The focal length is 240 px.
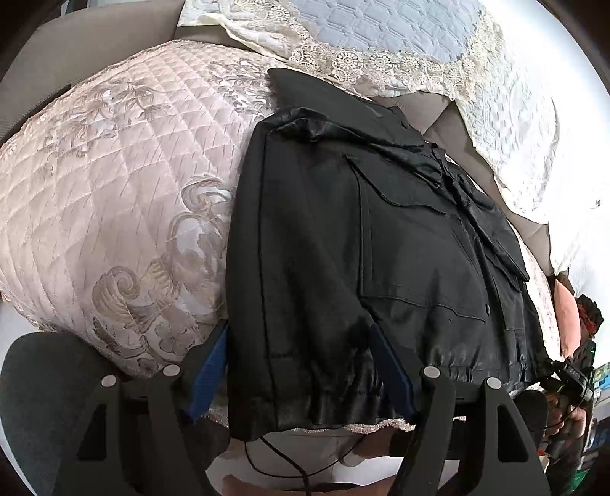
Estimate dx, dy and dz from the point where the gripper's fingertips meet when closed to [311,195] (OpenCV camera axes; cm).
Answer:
(0.6, -7.8, 2.3)

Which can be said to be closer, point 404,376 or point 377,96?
point 404,376

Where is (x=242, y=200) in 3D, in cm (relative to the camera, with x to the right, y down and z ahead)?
(-3.4, -3.4, 12.9)

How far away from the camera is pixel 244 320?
101 mm

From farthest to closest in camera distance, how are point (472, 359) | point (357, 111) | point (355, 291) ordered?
point (357, 111) > point (472, 359) > point (355, 291)

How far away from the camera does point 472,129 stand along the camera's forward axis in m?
0.45

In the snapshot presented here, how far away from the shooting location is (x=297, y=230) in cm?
13.2

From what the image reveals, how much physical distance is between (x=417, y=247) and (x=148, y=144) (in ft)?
0.74

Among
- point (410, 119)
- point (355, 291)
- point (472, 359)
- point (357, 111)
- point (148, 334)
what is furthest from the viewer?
point (410, 119)

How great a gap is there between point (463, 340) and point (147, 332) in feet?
0.74

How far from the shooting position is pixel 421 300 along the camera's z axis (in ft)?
0.50

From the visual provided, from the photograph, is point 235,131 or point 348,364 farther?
point 235,131

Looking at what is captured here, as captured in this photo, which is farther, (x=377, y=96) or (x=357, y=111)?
(x=377, y=96)

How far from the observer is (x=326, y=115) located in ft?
0.62

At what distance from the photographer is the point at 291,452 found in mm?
424

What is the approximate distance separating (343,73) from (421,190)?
0.33 meters

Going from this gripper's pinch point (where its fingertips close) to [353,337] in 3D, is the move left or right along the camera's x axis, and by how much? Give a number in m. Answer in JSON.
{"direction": "right", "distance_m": 0.027}

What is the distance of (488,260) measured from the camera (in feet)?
1.01

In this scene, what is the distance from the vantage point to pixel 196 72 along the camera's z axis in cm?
21.3

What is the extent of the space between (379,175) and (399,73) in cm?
38.7

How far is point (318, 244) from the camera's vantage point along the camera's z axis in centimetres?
13.2

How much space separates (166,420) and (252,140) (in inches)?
6.94

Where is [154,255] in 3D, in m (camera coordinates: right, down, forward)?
(-0.079, -0.003, 0.109)

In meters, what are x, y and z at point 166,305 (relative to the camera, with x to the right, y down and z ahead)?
(-0.069, 0.023, 0.104)

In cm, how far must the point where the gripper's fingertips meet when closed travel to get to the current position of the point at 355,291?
3.5

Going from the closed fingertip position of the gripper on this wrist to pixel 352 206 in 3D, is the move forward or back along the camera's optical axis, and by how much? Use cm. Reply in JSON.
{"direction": "forward", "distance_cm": 3.5}

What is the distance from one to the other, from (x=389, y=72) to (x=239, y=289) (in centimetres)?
54.6
